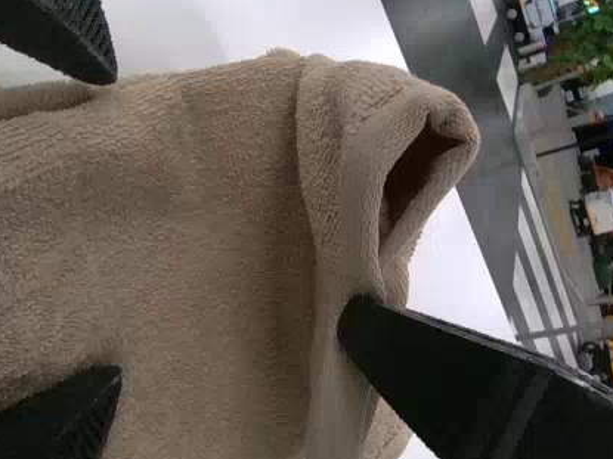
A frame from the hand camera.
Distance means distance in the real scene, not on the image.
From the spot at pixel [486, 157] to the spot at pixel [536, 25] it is 4.75 meters.
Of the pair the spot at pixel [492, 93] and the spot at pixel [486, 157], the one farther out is the spot at pixel [492, 93].
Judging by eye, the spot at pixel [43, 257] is 0.19 meters from the camera.
